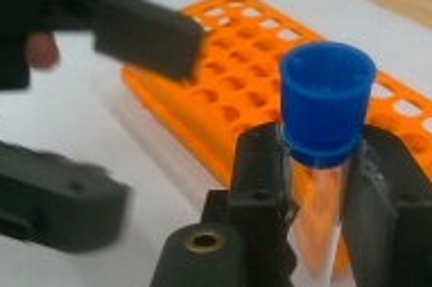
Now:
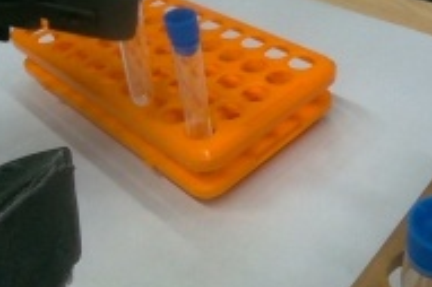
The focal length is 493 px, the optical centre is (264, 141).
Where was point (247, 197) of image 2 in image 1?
hidden
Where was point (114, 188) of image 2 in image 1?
hidden
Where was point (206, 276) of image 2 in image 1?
out of view
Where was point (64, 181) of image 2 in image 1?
on the gripper
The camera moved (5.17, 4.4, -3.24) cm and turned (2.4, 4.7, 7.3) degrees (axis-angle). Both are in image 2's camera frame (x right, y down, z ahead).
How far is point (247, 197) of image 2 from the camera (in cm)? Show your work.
In image 1: hidden, so can't triangulate
Depth by eye ≈ 30.3 cm
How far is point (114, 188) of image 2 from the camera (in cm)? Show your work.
In image 1: hidden, so can't triangulate
Depth by eye ≈ 31.7 cm
